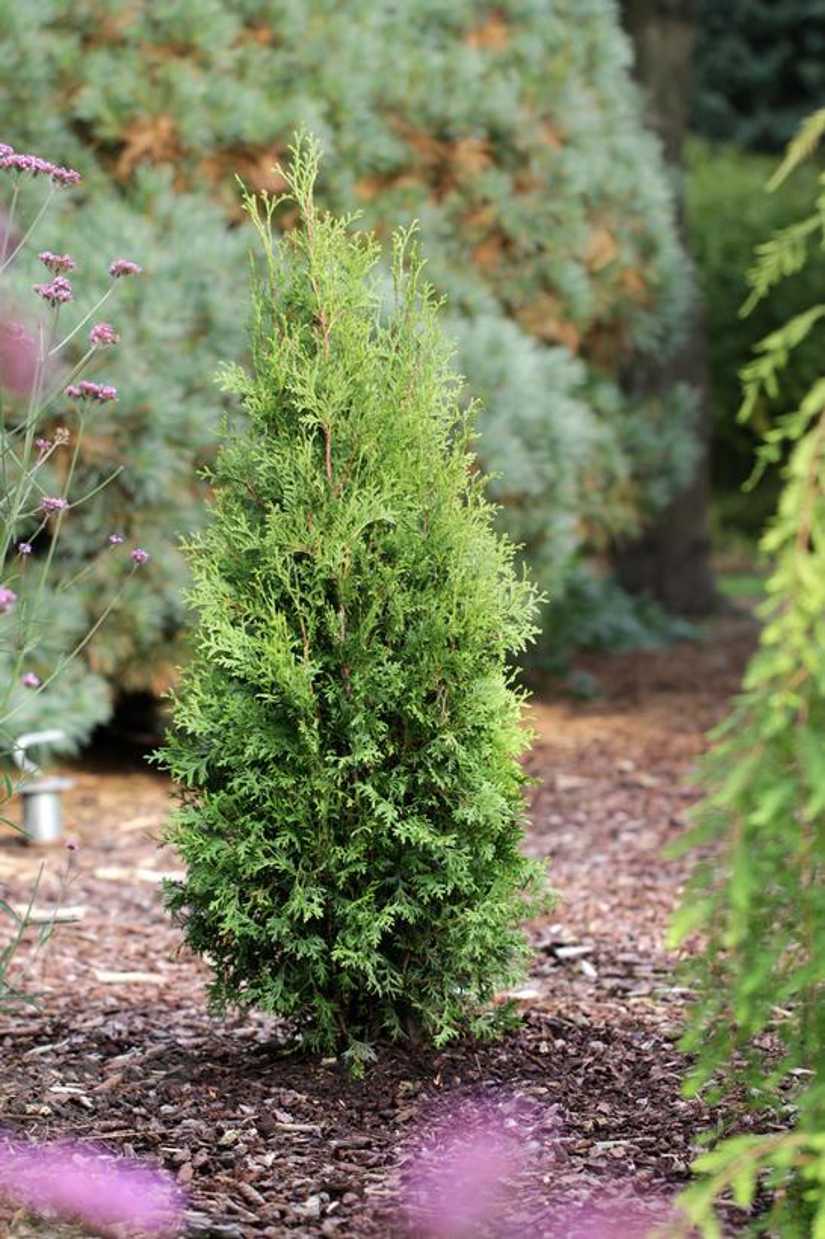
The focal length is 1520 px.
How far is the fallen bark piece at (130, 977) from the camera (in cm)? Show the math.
Endpoints: (94, 977), (166, 979)
Physical span ≈ 21.1 cm
Apparent span = √((166 − 94)² + (979 − 977)²) = 72 px
Depth = focal length × physical span / apparent span = 1520 × 21.1 / 72 = 445.4 cm
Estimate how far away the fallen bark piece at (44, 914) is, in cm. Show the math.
Endpoints: (11, 912), (86, 913)
Physical span ≈ 25.0 cm
Apparent span = √((86 − 11)² + (913 − 912)²) = 75 px
Depth = focal length × physical span / apparent span = 1520 × 25.0 / 75 = 506.7 cm
